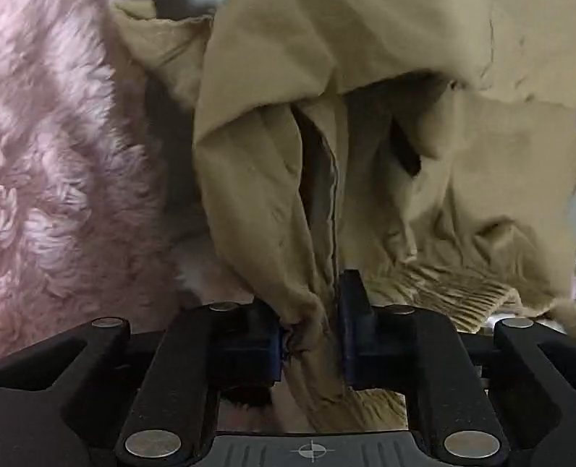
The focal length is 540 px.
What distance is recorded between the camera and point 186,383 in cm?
7.8

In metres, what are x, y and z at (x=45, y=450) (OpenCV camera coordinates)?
(-0.030, 0.028, 0.060)

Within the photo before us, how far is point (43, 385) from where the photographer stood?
0.08 m

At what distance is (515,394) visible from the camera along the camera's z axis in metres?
0.08

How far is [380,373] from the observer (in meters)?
0.10

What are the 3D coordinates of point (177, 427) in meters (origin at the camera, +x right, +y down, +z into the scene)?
(-0.014, 0.025, 0.067)

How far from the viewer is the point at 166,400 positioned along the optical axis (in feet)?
0.24

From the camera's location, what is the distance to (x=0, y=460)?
57 millimetres

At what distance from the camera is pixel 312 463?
0.06 meters

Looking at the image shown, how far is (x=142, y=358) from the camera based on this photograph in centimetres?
9.2

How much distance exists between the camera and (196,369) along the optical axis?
8.2 centimetres

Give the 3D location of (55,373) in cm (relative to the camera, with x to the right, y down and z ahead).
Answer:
(-3.9, 2.4, 8.5)
